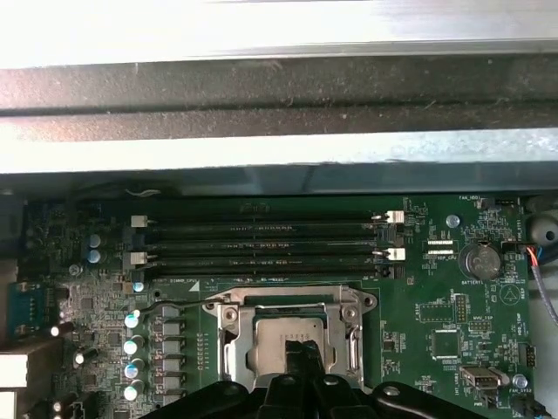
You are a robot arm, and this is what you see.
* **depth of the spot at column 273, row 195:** 201mm
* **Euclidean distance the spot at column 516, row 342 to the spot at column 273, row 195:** 169mm
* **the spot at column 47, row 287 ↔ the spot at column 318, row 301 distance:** 165mm
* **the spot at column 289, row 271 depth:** 204mm
